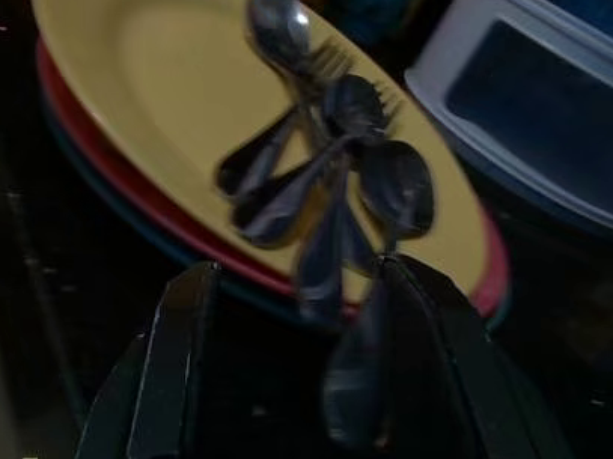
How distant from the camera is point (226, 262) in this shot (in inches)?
7.22

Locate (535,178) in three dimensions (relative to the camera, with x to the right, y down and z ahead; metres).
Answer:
(0.181, -0.042, 0.501)

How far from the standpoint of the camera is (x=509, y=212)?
46.7 cm

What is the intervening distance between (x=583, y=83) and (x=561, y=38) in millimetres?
60

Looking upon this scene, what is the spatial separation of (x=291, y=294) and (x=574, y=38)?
1.183ft

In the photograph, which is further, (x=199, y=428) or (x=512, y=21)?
(x=512, y=21)

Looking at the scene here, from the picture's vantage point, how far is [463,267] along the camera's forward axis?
0.25 m

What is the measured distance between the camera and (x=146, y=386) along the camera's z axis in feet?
0.24

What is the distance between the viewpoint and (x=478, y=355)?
0.08 meters

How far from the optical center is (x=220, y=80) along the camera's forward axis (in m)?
0.27

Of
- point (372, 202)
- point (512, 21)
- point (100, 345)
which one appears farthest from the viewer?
point (512, 21)

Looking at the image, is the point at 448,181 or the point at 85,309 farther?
the point at 448,181

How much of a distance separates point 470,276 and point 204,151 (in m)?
0.12

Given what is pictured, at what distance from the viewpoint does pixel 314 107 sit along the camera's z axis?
0.29 metres

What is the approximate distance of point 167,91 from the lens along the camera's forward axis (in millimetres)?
244

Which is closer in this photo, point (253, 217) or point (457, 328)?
point (457, 328)

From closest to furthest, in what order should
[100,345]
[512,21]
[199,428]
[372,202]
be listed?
1. [199,428]
2. [100,345]
3. [372,202]
4. [512,21]

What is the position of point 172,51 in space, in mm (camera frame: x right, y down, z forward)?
(-60, -80, 265)

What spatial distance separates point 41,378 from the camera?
16.7cm

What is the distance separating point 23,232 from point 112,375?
0.13 metres

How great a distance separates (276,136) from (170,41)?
0.07m

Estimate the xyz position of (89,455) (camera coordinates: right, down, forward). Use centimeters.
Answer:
(-2.5, 2.6, 6.9)

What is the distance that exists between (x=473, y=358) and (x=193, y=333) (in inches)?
1.46
